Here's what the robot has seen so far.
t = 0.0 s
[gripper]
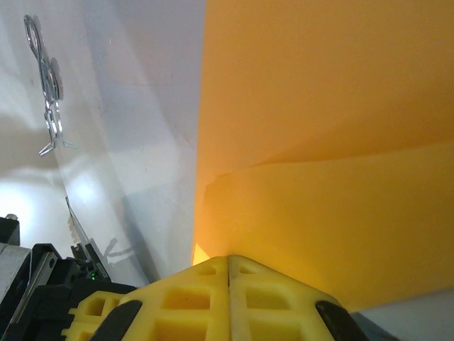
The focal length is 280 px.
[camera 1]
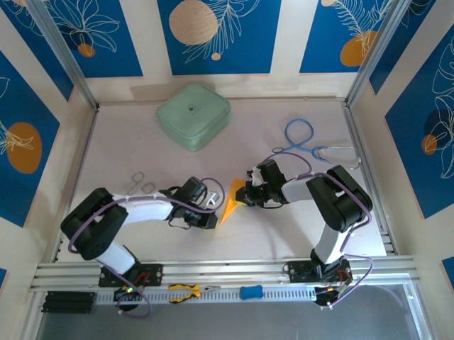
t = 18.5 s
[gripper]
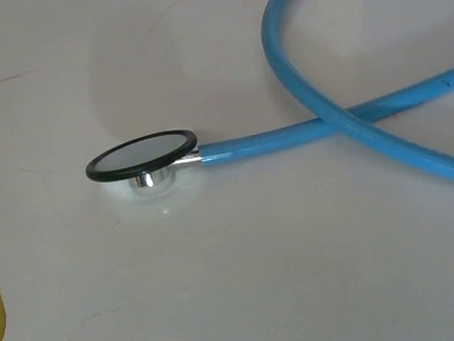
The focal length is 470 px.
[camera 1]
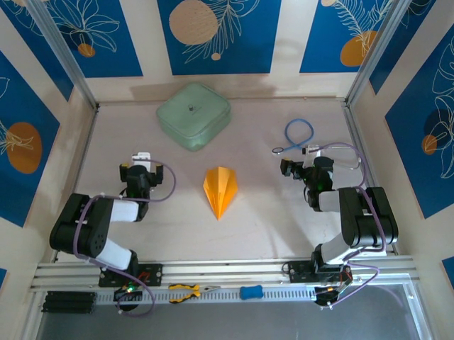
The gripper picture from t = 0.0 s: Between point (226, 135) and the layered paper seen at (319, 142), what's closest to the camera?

The layered paper seen at (319, 142)

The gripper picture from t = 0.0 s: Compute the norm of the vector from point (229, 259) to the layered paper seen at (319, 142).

Roughly 0.049 meters

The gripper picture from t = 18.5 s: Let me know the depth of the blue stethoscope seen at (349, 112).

Roughly 0.198 meters

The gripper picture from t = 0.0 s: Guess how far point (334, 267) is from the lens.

Roughly 0.062 meters

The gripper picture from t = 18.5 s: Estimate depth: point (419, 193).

Roughly 0.178 meters

